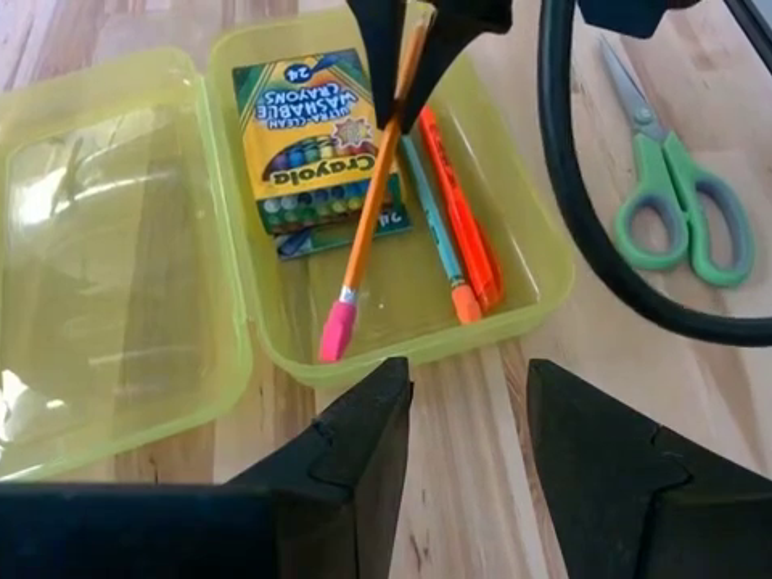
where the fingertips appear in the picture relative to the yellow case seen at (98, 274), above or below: below
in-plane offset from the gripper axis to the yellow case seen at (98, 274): left by 17.3 cm; down by 2.2 cm
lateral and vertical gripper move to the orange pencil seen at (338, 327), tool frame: left by 4.9 cm; down by 3.4 cm
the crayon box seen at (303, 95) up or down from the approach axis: up
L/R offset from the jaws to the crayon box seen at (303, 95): left by 7.9 cm
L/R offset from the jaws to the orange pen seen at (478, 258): right by 1.3 cm
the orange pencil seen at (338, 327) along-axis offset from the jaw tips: 10.8 cm
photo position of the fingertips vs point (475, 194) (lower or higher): lower
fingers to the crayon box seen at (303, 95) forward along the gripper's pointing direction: 20.2 cm
